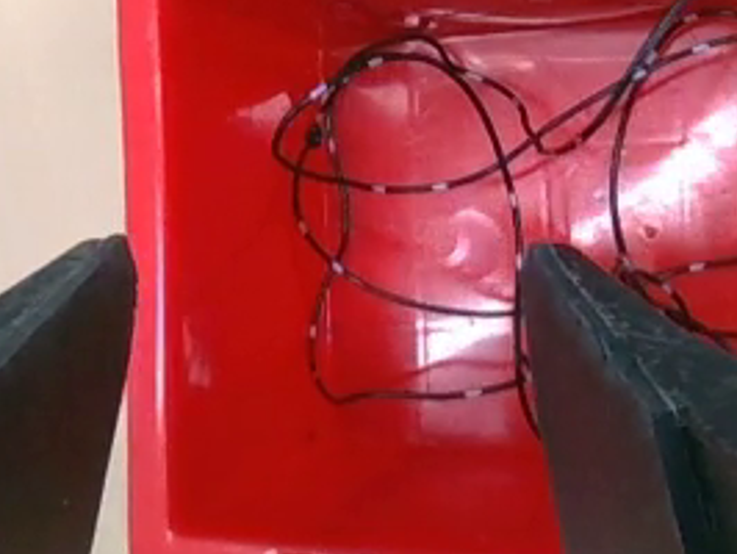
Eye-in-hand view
How far is it from pixel (447,389) over to pixel (480,200) (mm)?

About 45 millimetres

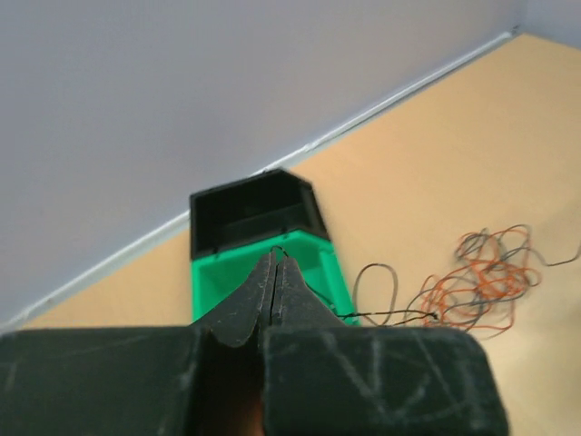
How far is it from pixel (390,53) over to pixel (363,263) (mm)?

About 393 millimetres

